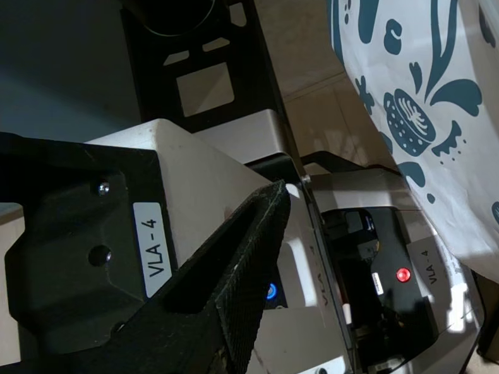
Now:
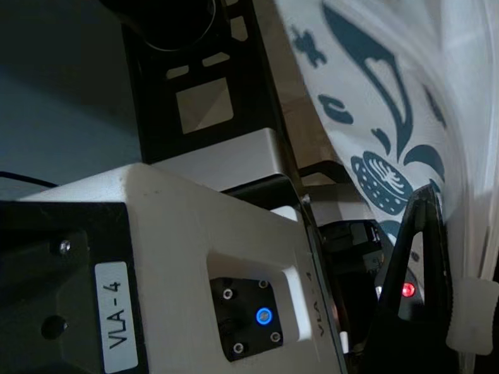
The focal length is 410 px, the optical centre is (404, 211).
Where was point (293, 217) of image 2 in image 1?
[295, 194]
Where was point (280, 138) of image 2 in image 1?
[281, 119]
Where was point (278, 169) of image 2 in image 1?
[280, 148]
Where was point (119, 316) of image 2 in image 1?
[156, 249]
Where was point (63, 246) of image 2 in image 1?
[102, 188]
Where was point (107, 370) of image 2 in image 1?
[149, 295]
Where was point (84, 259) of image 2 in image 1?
[123, 197]
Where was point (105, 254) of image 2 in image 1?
[142, 195]
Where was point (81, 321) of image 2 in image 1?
[123, 251]
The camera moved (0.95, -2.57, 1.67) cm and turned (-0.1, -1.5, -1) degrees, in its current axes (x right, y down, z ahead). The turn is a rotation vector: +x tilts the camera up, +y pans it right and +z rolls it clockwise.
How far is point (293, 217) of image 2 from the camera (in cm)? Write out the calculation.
Match in image 1: (295, 194)
Lens distortion: small
With the camera's turn undone = (295, 194) rotated by (0.1, 1.5, 1) degrees = (307, 192)
Disparity in y = 192 - 217 = -25 px
Pixels from centre = 192 - 211 = -19 px
Depth = (focal length * move down - pixels from centre * move ahead) / disparity = (410 * (-2.57) - (-19) * 1.67) / (-25) = (-1053.7 - (-31.73)) / (-25) = -1021.97 / (-25) = 40.9 cm
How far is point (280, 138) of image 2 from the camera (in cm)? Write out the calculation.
Match in image 1: (281, 119)
Lens distortion: small
With the camera's turn undone = (281, 119) rotated by (0.1, 1.5, 1) degrees = (294, 117)
Disparity in y = 117 - 138 = -21 px
Pixels from centre = 117 - 211 = -94 px
Depth = (focal length * move down - pixels from centre * move ahead) / disparity = (410 * (-2.57) - (-94) * 1.67) / (-21) = (-1053.7 - (-156.98)) / (-21) = -896.72 / (-21) = 42.7 cm
